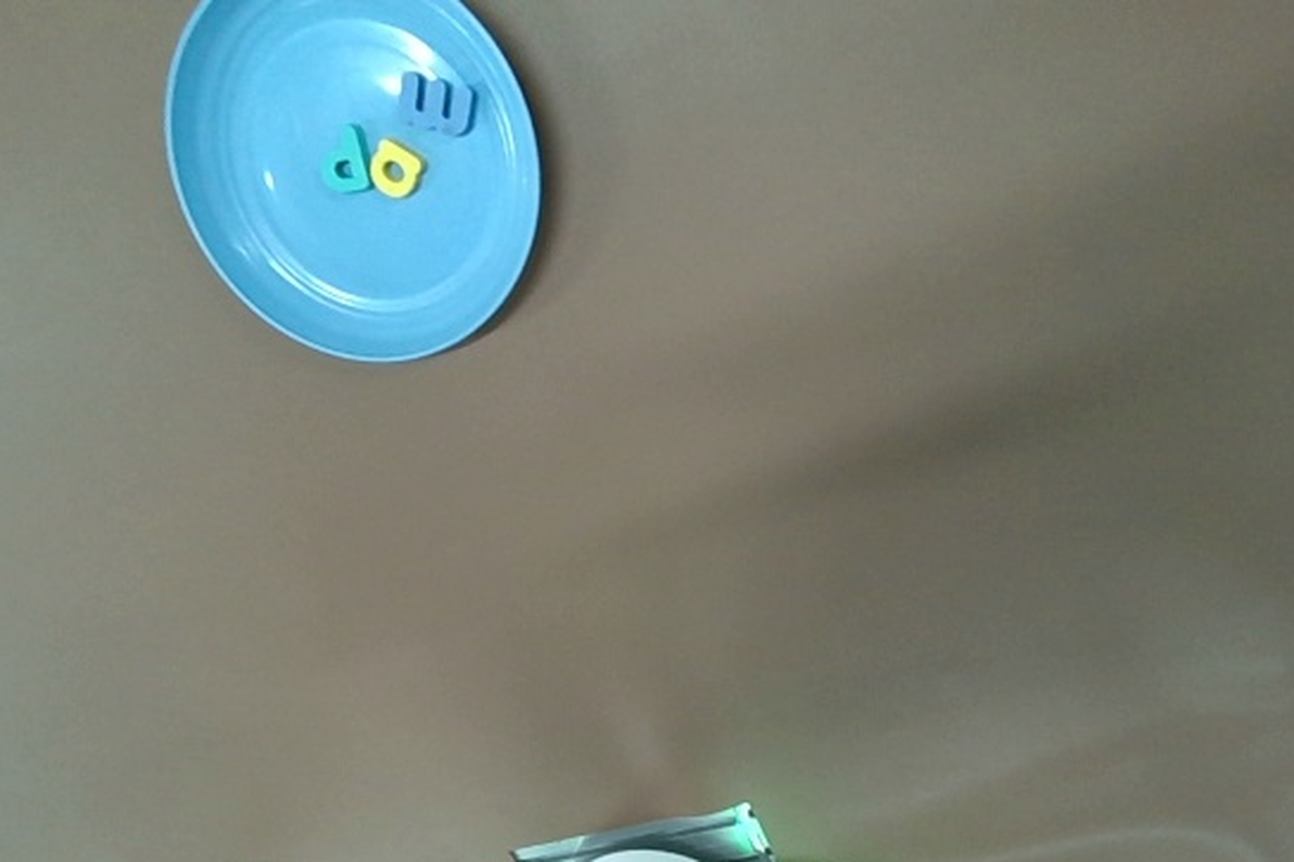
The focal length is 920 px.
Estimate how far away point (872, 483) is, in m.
0.525
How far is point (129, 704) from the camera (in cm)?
70.3
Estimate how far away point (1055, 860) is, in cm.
63.5
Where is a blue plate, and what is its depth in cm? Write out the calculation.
Position in the image: (300, 51)
Edge pixels: (169, 161), (537, 161)
Size in pixels = 537 - 169 = 368 px
Physical size ≈ 19.6 cm
Distance from the camera = focal length · physical size / size in pixels = 920 · 19.6 / 368 = 49.0 cm
